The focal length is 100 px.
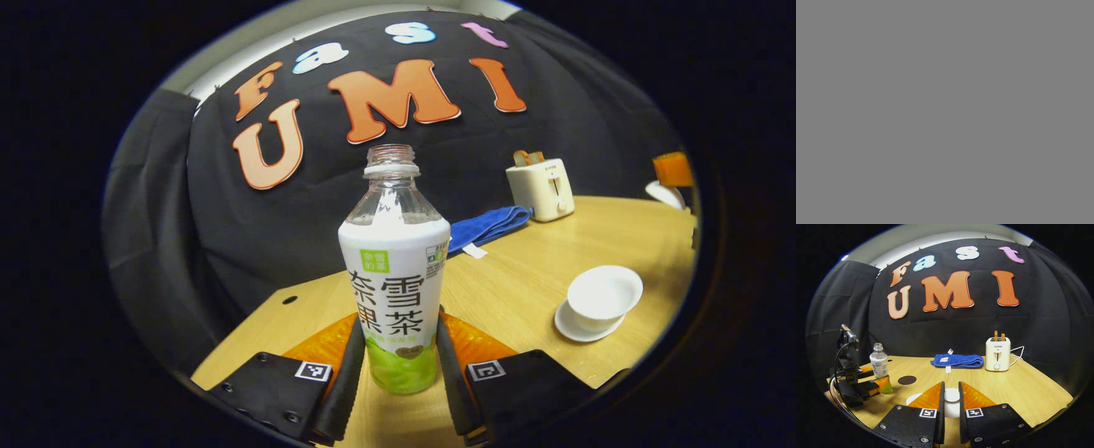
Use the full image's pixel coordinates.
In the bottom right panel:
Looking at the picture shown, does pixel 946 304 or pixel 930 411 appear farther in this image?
pixel 946 304

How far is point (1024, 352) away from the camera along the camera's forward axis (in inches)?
19.37

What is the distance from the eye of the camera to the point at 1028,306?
0.419 m

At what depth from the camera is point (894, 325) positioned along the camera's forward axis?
812 mm

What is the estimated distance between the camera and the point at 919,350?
2.516 feet

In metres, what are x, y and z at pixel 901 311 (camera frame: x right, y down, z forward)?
(-0.373, -0.241, 0.771)

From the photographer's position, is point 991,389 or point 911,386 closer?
point 991,389

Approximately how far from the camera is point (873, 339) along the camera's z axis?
35.67 inches

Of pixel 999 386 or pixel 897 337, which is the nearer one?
pixel 999 386

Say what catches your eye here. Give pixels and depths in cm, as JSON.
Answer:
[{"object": "bottle", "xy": [879, 364], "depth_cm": 23.5}, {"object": "lid", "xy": [951, 395], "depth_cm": 11.1}, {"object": "toaster", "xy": [997, 357], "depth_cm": 38.3}, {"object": "dark round coaster", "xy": [907, 379], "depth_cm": 41.5}, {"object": "towel", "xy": [957, 360], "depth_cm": 55.8}]

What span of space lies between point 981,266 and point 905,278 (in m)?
0.678

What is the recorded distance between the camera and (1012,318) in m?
0.495

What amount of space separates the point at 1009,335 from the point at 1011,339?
1.32 inches

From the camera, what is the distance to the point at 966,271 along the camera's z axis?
0.541 metres

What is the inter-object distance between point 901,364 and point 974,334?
55.0cm

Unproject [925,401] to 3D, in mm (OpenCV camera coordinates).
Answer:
(-24, 85, 90)

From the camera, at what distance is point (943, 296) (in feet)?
2.079

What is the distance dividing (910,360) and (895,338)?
0.287 meters
